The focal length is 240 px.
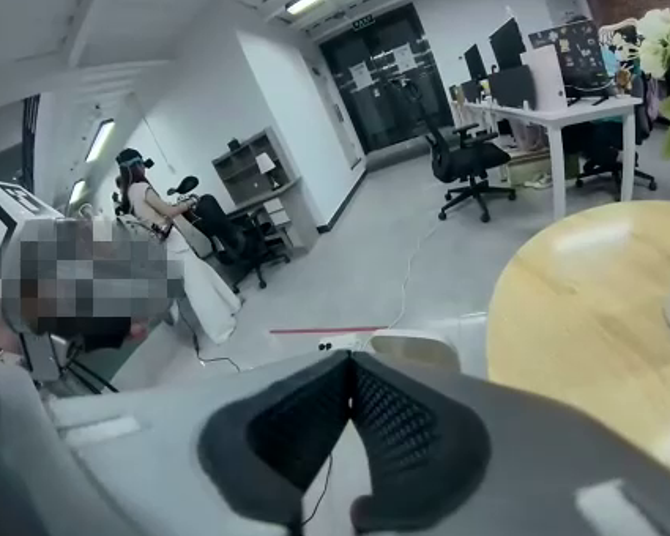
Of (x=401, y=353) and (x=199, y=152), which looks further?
(x=199, y=152)

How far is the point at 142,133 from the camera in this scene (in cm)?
263.2

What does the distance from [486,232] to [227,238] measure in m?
2.142

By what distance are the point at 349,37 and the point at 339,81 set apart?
86.5 centimetres

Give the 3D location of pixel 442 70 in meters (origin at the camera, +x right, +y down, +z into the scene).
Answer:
(1.844, -3.391, 3.036)

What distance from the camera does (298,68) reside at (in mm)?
2576

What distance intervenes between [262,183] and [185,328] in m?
1.723

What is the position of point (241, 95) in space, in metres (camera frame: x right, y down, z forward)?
(-0.993, -1.740, 1.992)

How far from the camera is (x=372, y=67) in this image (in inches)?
133.90

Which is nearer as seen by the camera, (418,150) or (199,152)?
(199,152)

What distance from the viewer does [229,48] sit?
67.41 inches

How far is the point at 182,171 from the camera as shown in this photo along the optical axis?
2.805 m

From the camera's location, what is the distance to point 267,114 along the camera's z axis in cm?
206.1

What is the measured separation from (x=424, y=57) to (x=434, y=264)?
403.1cm

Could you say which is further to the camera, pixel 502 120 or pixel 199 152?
pixel 199 152

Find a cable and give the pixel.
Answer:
(323, 492)

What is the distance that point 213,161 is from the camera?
244.6 cm

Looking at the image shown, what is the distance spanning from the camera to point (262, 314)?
6.290 feet
